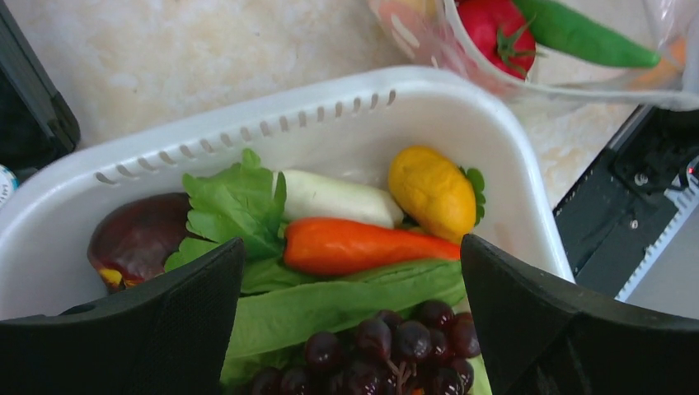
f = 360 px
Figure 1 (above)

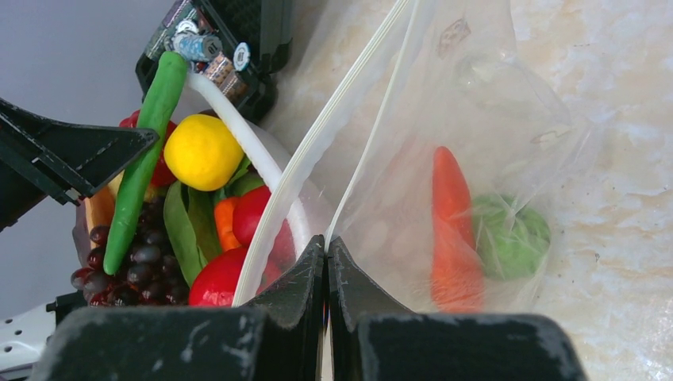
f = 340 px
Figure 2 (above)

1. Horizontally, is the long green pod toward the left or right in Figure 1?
right
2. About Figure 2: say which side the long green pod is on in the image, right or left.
left
